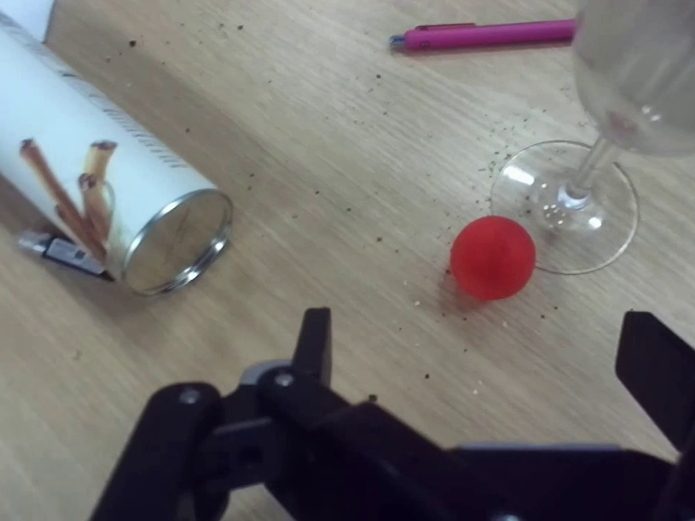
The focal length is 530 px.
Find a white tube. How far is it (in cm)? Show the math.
Position in the image: (76, 137)
Edge pixels: (16, 190), (99, 91)
Size in the image = sqrt((99 - 16)^2 + (190 - 91)^2) = 129 px
True size: about 6.8 cm
Depth = focal length * true size / size in the image = 530 * 6.8 / 129 = 27.9 cm
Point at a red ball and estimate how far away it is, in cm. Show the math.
Position in the image: (491, 257)
Edge pixels: (449, 259), (536, 259)
Size in the image = 536 - 449 = 87 px
True size: about 4.2 cm
Depth = focal length * true size / size in the image = 530 * 4.2 / 87 = 25.6 cm
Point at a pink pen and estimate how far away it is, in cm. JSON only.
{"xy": [496, 35], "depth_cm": 33.3}
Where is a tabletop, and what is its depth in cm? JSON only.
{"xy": [323, 195], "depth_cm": 31.8}
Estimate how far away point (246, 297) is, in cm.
30.4
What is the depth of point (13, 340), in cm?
30.4
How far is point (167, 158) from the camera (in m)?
0.275
